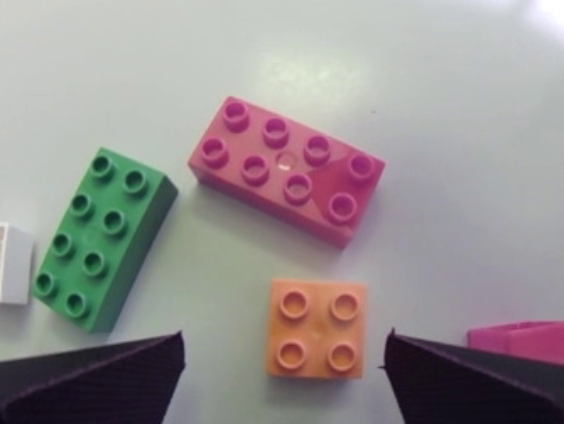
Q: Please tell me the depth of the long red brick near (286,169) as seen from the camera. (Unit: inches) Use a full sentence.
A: The z-distance from the camera to the long red brick near (286,169) is 5.1 in.
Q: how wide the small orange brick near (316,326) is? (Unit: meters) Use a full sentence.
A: The small orange brick near (316,326) is approximately 0.030 m in width.
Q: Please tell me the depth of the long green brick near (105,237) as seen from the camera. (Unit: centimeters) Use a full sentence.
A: The long green brick near (105,237) is at a depth of 12.5 cm.
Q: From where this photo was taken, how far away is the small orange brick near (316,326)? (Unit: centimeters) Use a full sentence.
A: Looking through the camera, the small orange brick near (316,326) is about 11.8 cm away.
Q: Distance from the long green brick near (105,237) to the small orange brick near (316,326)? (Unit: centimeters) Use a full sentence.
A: Going straight from the small orange brick near (316,326) to the long green brick near (105,237) covers 7.8 cm.
